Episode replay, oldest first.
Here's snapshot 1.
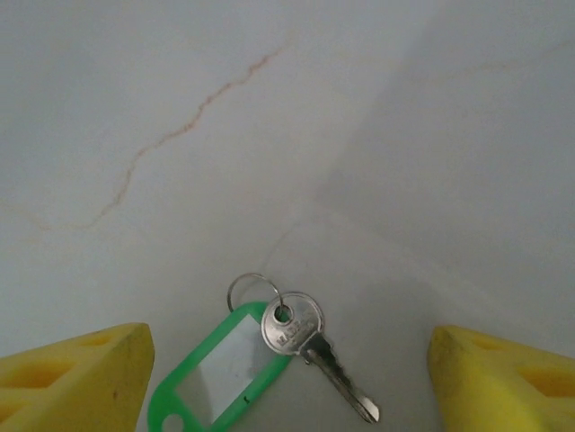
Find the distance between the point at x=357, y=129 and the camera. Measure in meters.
0.117 m
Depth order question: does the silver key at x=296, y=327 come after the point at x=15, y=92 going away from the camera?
no
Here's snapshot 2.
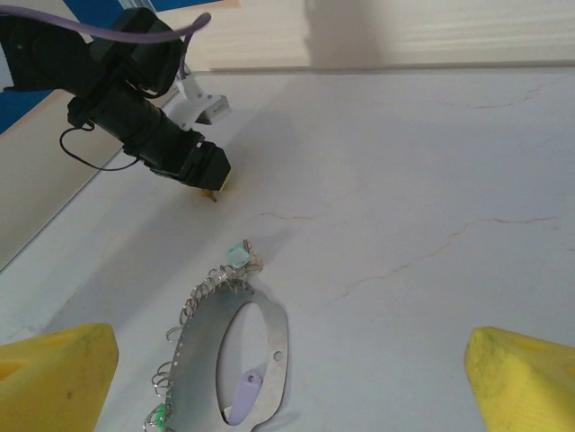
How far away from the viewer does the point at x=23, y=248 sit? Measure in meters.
0.614 m
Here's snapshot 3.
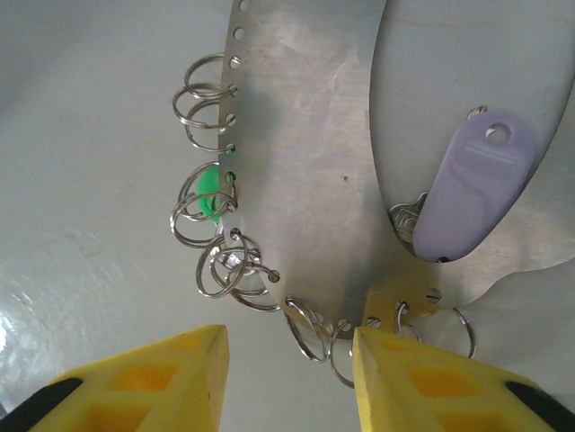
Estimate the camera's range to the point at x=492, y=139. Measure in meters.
0.099 m
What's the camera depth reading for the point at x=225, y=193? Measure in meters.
0.123 m
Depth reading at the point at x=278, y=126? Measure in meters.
0.123 m
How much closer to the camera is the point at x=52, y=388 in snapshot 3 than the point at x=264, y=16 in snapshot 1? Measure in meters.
0.079 m
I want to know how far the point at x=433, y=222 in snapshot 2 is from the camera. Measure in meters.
0.355 m
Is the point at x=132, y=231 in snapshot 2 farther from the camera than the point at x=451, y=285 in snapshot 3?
yes
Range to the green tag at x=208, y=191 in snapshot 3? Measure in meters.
0.129 m
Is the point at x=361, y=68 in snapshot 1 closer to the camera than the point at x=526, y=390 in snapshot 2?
no
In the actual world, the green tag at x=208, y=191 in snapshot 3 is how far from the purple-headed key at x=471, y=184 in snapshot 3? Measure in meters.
0.086 m
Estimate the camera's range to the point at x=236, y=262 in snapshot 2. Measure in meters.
0.404 m
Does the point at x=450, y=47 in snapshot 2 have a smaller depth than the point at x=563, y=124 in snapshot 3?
no
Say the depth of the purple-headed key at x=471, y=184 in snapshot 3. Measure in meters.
0.101 m
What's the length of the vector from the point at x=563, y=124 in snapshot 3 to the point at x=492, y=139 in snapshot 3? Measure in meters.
0.017 m
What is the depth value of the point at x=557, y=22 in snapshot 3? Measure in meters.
0.093 m
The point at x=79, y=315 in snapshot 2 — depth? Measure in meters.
0.452 m
